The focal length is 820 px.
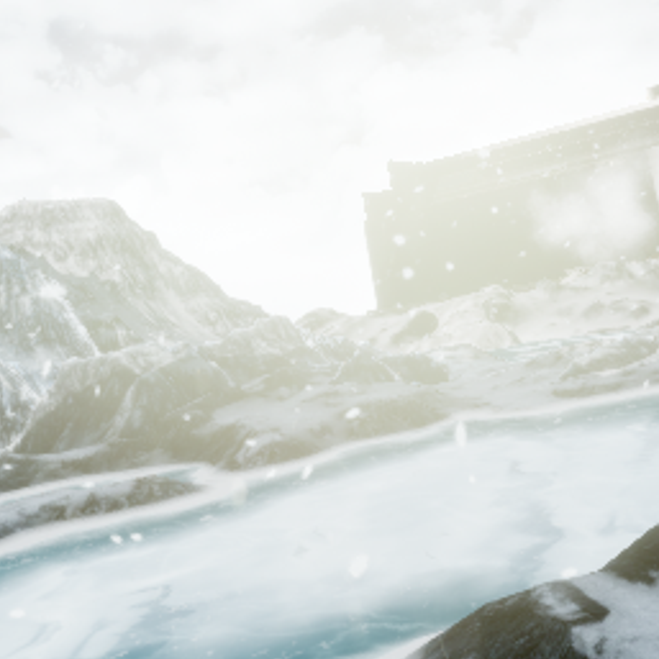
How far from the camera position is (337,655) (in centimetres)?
332

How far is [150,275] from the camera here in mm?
22866

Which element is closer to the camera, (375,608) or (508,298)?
(375,608)

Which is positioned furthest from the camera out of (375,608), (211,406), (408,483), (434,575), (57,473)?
(211,406)

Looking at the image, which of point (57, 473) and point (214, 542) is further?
point (57, 473)

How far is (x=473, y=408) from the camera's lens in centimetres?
759

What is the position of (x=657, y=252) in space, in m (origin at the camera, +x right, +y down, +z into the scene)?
(7.87, -1.93, 19.52)

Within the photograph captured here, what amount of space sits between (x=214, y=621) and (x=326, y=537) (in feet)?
4.38

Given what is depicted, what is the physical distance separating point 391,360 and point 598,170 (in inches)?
500

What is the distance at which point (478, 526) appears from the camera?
507cm

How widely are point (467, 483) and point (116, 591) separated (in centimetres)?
244

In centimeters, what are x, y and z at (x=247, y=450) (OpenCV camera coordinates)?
(-62, 86, 664)

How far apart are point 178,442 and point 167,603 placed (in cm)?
303

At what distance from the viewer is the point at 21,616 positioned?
4.89 meters

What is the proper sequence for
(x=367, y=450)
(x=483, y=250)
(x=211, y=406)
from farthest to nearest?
(x=483, y=250), (x=211, y=406), (x=367, y=450)

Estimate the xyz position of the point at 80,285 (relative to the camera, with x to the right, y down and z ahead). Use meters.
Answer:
(-6.34, -1.25, 21.30)

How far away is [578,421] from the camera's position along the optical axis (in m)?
6.65

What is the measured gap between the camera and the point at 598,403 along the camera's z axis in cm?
695

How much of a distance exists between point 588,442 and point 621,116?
62.3 feet

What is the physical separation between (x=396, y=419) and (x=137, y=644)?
331cm

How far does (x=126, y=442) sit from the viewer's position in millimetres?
7876

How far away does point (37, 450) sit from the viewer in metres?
8.49

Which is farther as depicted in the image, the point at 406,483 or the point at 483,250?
the point at 483,250
